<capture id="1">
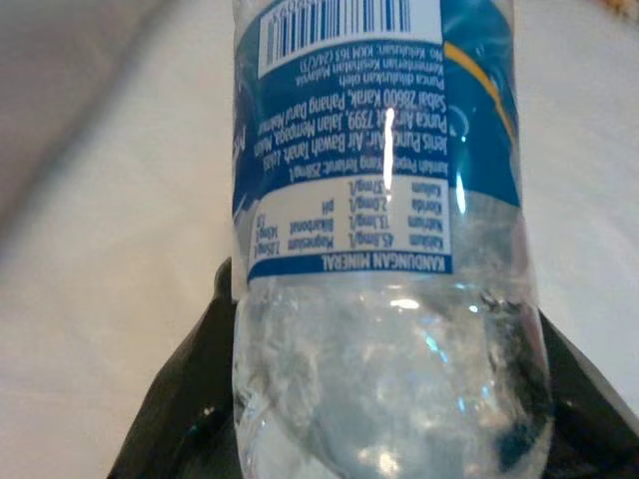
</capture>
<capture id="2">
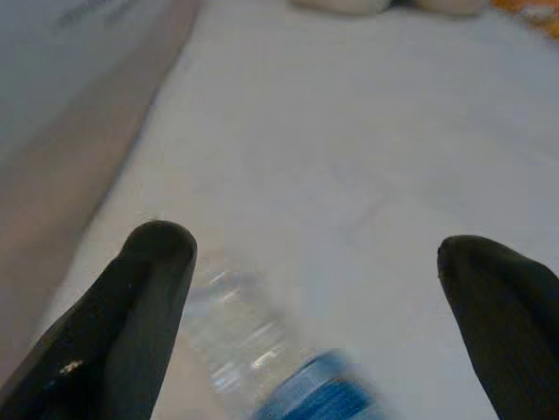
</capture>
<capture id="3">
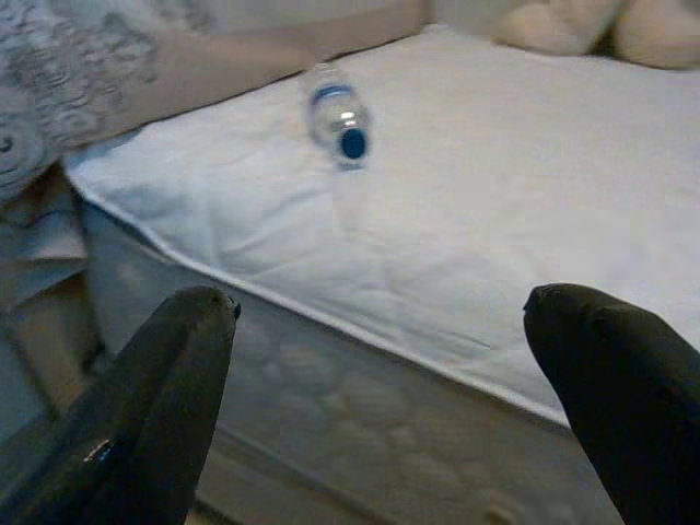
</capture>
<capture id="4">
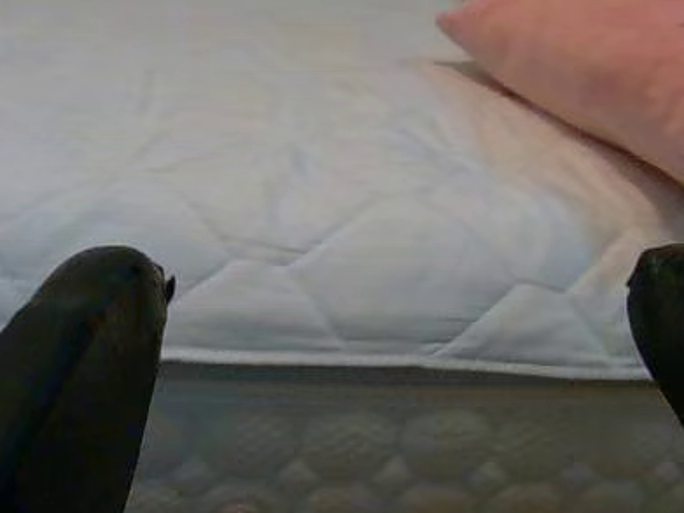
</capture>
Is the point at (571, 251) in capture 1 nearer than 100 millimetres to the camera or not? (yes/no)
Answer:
no
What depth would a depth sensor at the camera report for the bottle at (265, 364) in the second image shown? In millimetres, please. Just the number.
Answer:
261
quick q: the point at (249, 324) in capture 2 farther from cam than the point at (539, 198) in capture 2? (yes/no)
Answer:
no
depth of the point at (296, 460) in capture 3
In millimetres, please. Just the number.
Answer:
516
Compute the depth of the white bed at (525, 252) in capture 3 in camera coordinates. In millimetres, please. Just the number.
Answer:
383
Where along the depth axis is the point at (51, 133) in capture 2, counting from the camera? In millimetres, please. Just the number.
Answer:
292
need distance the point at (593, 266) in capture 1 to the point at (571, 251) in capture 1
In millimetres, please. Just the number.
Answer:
15
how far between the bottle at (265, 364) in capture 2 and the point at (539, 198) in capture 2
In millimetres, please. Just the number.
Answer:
353
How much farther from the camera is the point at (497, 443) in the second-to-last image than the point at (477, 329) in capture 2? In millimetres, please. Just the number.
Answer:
274
